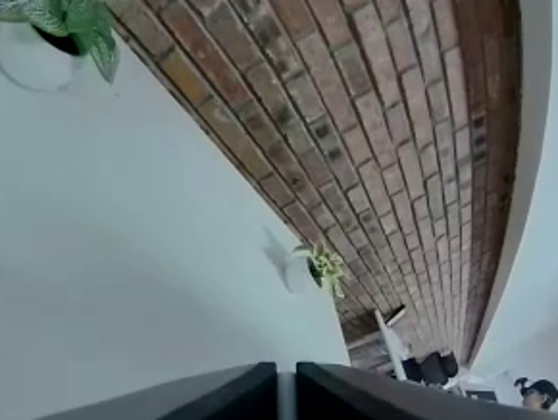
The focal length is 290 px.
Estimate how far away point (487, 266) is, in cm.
138.9
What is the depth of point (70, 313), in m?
0.132
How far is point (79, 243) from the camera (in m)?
0.156
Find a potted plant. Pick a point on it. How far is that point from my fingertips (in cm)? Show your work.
Where the fingertips would meet: pixel (303, 355), depth ≈ 11.0 cm
Potted plant: pixel (318, 262), depth ≈ 40.1 cm
Ahead = object depth - fingertip depth = 40.1 - 11.0 = 29.1 cm
Right of the fingertips ≈ 4.0 cm
Down from the fingertips ≈ 0.3 cm
Total distance = √(ahead² + right² + down²) = √(29.1² + 4.0² + 0.3²) = 29.4 cm
